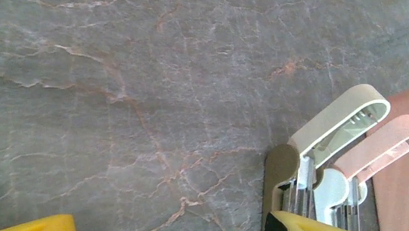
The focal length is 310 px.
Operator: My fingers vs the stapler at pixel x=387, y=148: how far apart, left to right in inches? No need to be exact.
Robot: Right by 5 inches.
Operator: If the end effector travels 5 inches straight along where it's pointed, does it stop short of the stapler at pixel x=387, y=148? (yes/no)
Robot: No.
